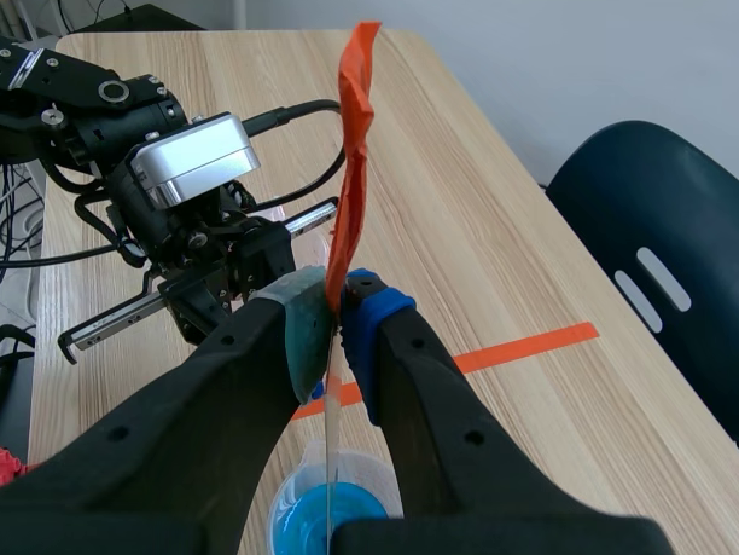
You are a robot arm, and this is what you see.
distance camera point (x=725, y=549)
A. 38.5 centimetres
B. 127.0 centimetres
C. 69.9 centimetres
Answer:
A. 38.5 centimetres
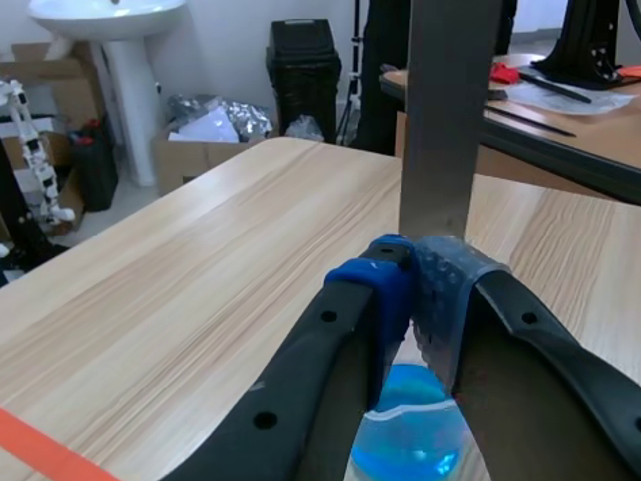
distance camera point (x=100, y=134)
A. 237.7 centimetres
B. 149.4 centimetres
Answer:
A. 237.7 centimetres
